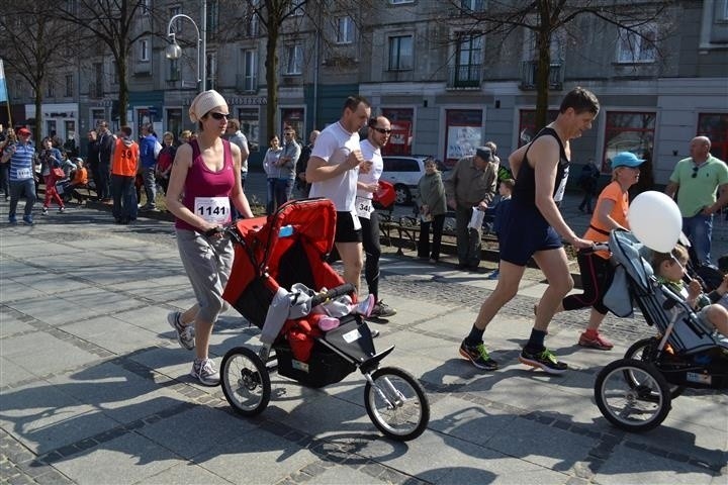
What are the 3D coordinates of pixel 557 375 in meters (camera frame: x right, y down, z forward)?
(1.44, 0.99, 4.91)

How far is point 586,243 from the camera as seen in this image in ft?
14.1

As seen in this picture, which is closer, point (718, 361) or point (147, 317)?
point (718, 361)

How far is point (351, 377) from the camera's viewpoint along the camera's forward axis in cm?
480

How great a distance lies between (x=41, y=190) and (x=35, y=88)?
13256 millimetres

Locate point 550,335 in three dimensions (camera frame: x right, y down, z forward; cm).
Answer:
(169, 85, 600)

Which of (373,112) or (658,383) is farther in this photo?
(373,112)

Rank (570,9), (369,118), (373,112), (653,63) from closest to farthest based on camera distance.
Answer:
(369,118), (570,9), (653,63), (373,112)

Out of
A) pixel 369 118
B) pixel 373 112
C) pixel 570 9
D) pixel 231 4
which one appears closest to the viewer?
pixel 369 118

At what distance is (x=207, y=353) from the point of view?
477 cm

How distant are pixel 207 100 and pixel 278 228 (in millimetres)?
1079

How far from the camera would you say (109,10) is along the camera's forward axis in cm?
2006

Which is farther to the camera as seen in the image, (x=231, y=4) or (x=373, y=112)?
(x=373, y=112)

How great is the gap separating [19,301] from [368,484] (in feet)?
16.6

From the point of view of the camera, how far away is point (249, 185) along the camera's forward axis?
2748 cm

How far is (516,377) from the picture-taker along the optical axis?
4875 millimetres

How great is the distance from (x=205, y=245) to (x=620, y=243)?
2708 mm

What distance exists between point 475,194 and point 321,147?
4604mm

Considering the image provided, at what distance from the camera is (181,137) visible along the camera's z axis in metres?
14.6

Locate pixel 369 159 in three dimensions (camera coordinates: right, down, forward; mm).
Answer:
(51, -763, 6059)

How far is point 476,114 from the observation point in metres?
30.2

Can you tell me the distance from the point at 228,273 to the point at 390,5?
29290 mm

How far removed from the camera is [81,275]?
26.7ft
